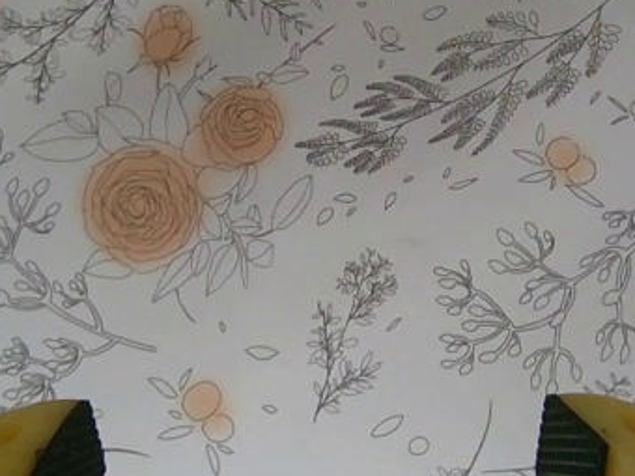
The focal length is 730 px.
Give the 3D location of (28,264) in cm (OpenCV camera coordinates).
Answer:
(-9.4, 0.8, 23.9)

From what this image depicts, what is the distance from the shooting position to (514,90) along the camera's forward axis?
233mm

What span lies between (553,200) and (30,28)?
181 millimetres

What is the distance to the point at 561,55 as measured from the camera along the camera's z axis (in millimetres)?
232

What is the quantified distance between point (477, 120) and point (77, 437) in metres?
0.176

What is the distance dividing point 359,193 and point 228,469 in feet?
0.315

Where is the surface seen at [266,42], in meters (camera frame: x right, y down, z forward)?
(-0.017, -0.065, 0.235)

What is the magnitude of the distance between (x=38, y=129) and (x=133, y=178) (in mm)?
36

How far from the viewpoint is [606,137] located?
0.232 m

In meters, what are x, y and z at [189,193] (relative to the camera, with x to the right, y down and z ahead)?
(-0.042, -0.015, 0.237)

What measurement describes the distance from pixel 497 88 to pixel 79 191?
0.461 feet

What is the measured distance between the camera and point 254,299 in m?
0.237

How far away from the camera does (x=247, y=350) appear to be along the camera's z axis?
23.7 centimetres

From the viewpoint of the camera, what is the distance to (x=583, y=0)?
0.761 feet

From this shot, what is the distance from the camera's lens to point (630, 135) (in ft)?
0.762

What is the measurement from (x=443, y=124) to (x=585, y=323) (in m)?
0.077

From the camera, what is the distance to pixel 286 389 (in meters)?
0.237

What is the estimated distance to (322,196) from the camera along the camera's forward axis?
0.236m
